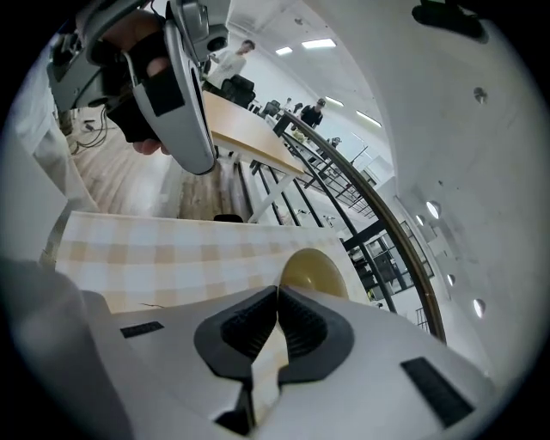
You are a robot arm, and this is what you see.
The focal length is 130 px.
more distant: the surface at (229, 174) or the surface at (194, 138)	surface at (229, 174)
more distant: the surface at (198, 250) or the surface at (217, 178)	surface at (217, 178)
more distant: the surface at (278, 231) or the surface at (212, 292)	surface at (278, 231)
straight-line distance the surface at (194, 138) to the surface at (212, 292) (cm)	20
the surface at (178, 223) distance from lens (cm)	20
